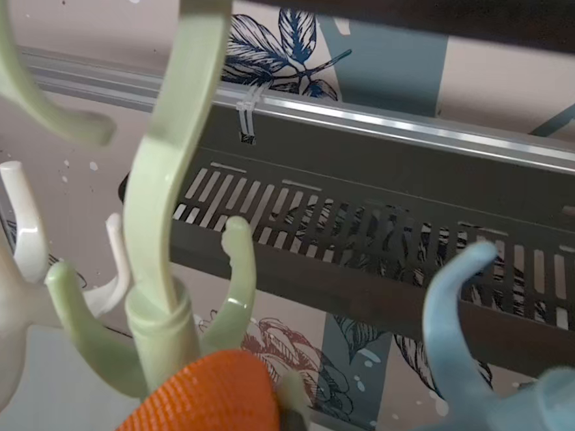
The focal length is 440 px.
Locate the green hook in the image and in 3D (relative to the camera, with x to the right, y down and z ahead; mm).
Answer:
(166, 232), at (-26, 3, 93)

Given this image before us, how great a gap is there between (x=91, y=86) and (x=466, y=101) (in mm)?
374

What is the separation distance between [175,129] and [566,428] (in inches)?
3.67

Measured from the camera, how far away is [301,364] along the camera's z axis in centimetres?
63.0

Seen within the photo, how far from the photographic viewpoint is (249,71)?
0.433m

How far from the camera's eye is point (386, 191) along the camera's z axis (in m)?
0.388

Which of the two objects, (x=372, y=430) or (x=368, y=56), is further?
(x=372, y=430)

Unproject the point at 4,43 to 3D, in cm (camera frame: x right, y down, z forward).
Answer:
(-3.8, -2.1, 5.6)

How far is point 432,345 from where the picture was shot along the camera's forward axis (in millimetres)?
128

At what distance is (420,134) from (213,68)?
0.982 feet

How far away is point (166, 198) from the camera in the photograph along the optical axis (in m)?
0.089

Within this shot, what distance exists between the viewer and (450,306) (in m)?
0.128

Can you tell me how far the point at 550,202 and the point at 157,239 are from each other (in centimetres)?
34.1

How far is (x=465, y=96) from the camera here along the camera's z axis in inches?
14.95

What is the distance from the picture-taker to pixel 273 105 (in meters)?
0.382

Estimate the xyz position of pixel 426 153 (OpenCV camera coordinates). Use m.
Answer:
(0.111, -0.047, 0.354)

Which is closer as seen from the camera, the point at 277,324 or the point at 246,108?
the point at 246,108
